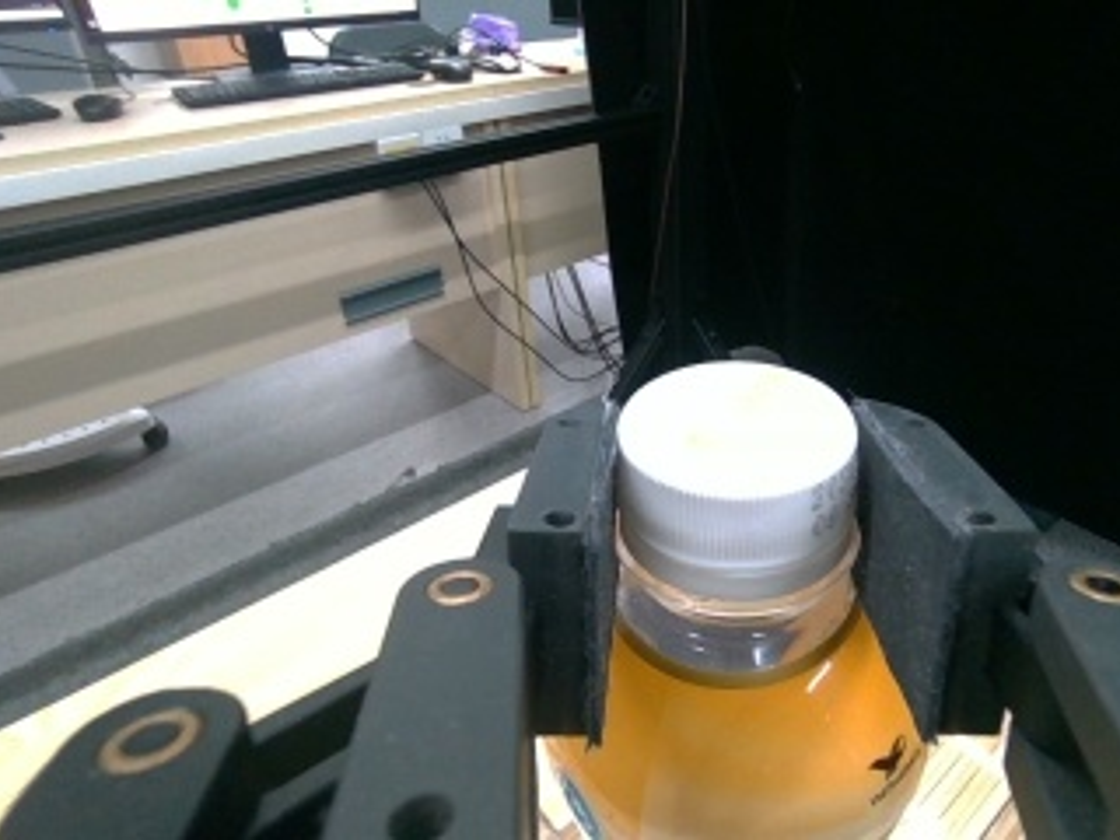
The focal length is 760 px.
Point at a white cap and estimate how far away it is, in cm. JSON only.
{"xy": [733, 428], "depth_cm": 8.2}
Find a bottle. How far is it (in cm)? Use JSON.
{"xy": [761, 729], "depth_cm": 8.2}
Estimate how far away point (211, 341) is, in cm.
133.3
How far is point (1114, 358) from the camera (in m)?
1.206
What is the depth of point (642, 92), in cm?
135.5
